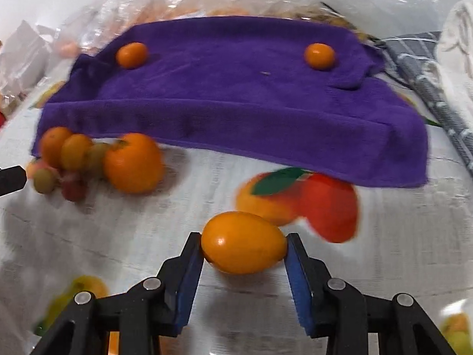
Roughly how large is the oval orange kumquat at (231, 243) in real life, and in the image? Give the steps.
Real size ≈ 3.9 cm
Edges: (200, 243), (286, 243)
Size in the image = 286 − 200 = 86 px
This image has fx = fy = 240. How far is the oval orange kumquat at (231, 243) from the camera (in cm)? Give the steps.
Depth = focal length × real size ÷ size in the image = 240 × 3.9 ÷ 86 = 10.9 cm
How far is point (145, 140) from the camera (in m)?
0.14
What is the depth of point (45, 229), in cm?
14.0
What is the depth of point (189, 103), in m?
0.15
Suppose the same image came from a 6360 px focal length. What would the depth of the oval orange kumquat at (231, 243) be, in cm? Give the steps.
Depth = focal length × real size ÷ size in the image = 6360 × 3.9 ÷ 86 = 288.4 cm
